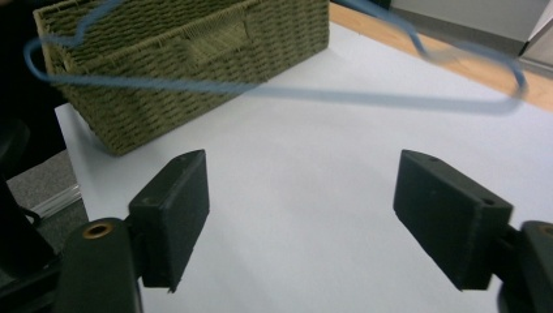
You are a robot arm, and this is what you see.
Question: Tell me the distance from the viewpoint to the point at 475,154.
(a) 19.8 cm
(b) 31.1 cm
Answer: (b)

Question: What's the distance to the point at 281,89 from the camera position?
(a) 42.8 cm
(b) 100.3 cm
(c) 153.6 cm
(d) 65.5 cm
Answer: (a)

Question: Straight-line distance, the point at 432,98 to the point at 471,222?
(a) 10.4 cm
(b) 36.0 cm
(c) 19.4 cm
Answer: (b)

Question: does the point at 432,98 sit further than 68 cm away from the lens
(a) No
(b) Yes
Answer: (a)

